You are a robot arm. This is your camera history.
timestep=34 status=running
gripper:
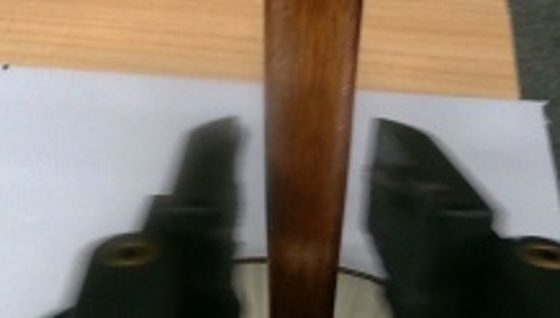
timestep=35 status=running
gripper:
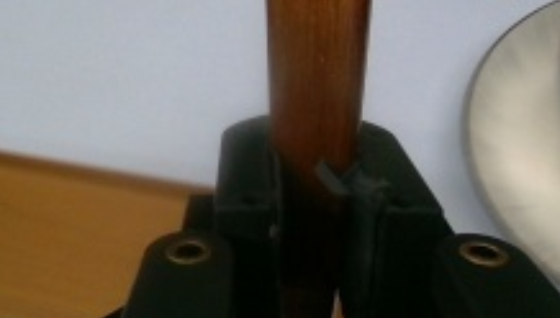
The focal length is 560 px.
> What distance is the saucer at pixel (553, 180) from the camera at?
~259 mm
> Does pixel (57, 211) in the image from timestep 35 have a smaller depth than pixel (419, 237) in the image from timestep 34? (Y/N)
N
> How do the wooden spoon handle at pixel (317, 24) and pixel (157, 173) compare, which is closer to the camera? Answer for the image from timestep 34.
The wooden spoon handle at pixel (317, 24)
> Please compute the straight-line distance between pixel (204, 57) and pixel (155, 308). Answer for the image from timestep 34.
~189 mm
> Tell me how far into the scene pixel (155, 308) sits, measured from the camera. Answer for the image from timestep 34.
~61 mm
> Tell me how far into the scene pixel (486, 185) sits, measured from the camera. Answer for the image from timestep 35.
~265 mm
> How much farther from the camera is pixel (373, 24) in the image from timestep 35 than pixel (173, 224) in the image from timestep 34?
277 mm
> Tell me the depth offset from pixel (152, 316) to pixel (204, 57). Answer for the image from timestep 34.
~180 mm
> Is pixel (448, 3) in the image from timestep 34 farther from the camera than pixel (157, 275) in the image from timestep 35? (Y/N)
Y
